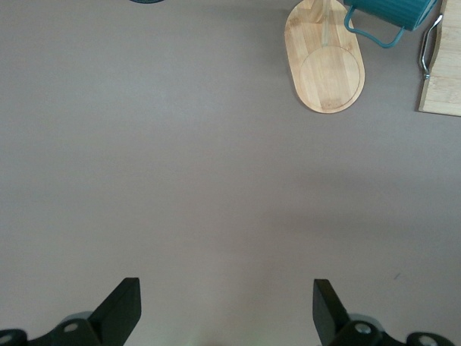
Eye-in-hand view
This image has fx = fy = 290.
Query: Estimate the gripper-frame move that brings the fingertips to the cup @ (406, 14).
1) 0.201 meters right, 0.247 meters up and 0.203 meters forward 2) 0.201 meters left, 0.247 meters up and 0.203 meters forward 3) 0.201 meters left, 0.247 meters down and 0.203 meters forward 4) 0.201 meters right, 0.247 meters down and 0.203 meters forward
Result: 1
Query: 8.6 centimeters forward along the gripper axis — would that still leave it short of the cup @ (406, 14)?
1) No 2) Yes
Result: 2
